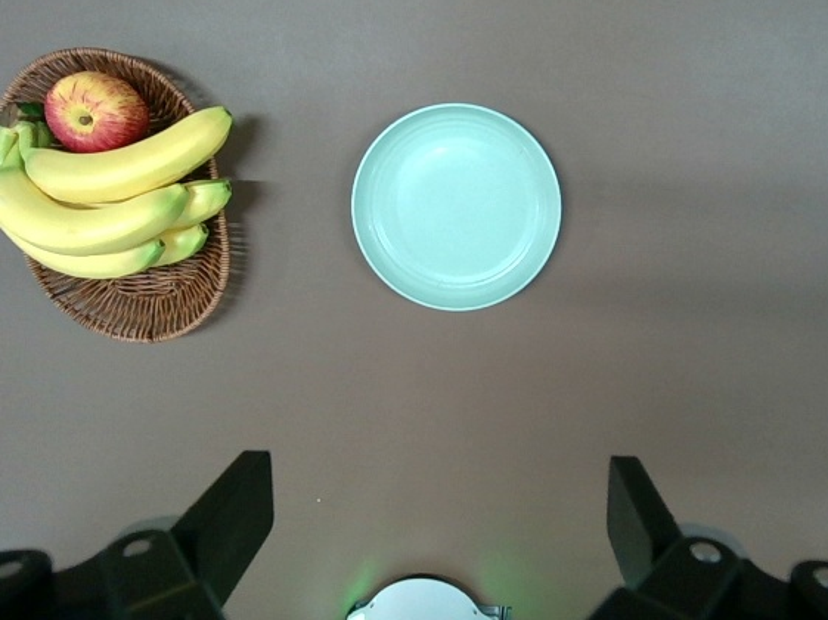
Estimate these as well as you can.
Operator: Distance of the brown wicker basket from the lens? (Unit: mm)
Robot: 588
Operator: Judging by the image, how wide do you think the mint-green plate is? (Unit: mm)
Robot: 198
